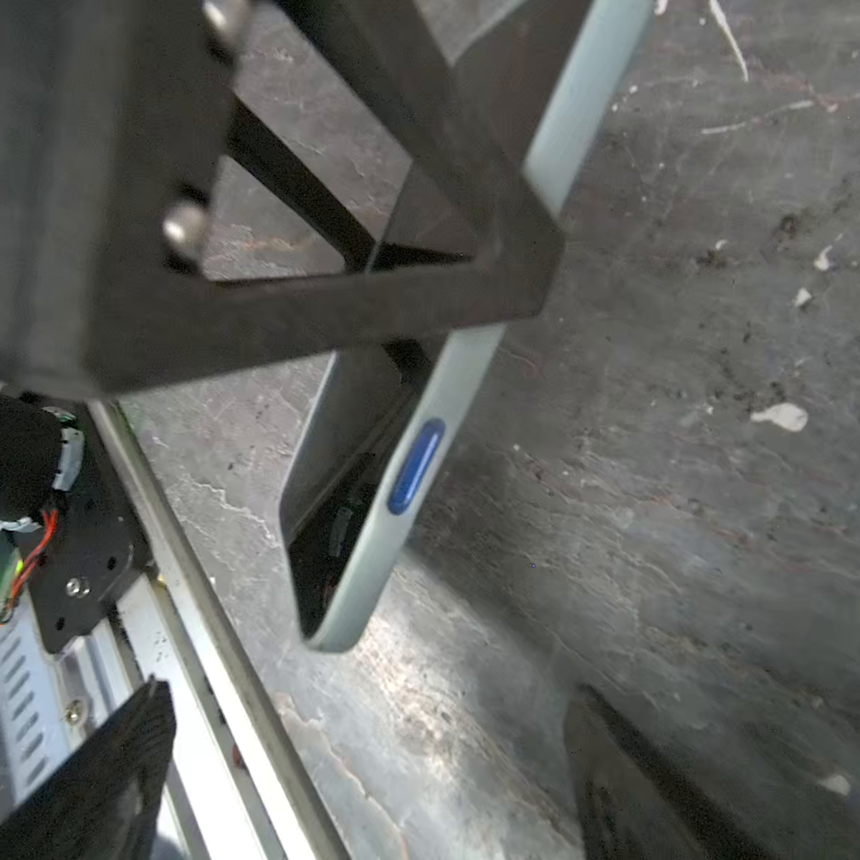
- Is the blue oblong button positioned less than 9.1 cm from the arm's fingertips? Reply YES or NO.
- YES.
